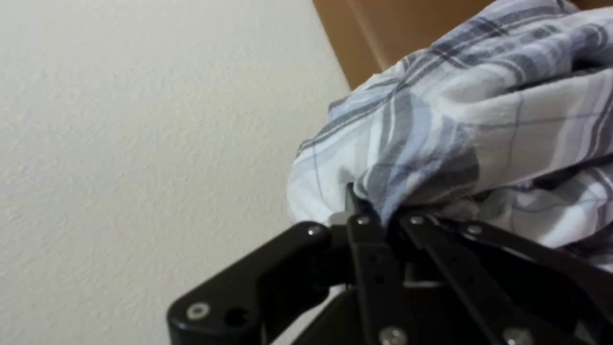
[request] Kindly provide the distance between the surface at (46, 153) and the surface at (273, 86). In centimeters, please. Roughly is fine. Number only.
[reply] 40
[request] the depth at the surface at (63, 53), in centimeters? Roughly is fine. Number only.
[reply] 60
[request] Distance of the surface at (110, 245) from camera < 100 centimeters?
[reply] Yep
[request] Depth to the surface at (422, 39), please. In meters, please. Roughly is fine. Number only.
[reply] 0.66
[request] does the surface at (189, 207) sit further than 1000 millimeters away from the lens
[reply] Nope
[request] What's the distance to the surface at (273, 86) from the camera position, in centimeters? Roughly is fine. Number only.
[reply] 71
